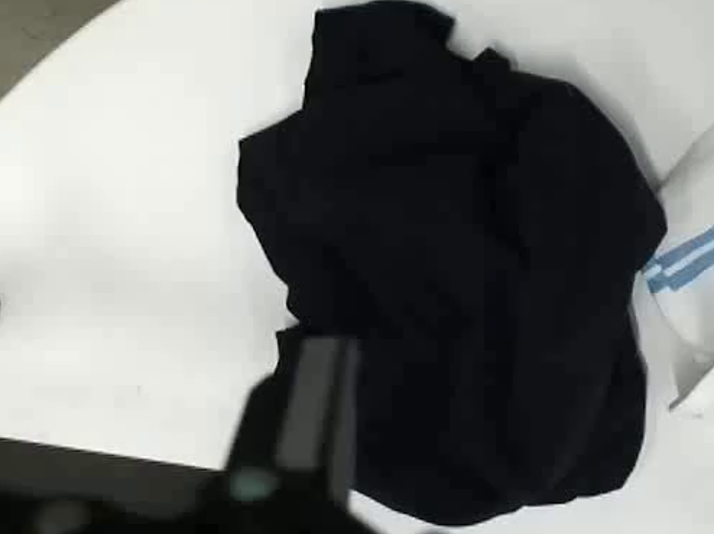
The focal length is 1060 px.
From the image, the width of the black cloth near <447, 202> is estimated at 23 centimetres.
The actual length of the black cloth near <447, 202> is close to 32 centimetres.
The camera is separated from the black cloth near <447, 202> by 58 centimetres.
